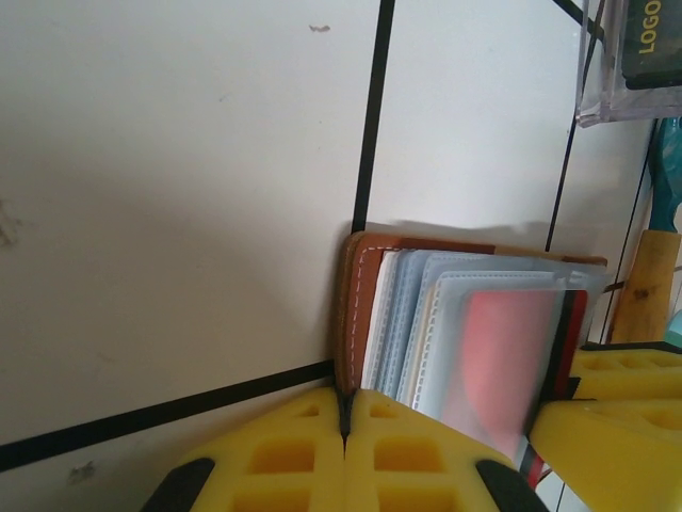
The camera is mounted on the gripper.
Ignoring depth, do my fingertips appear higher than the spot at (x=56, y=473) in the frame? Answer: Yes.
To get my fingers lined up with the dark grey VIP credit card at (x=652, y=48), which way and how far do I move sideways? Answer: About 101 mm right, I think.
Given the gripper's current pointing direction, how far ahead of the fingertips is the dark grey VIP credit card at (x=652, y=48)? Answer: The dark grey VIP credit card at (x=652, y=48): 86 mm.
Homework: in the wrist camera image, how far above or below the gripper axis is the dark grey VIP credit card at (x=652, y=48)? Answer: It's 73 mm up.
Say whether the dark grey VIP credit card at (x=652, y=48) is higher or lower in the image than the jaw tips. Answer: The dark grey VIP credit card at (x=652, y=48) is higher in the image.
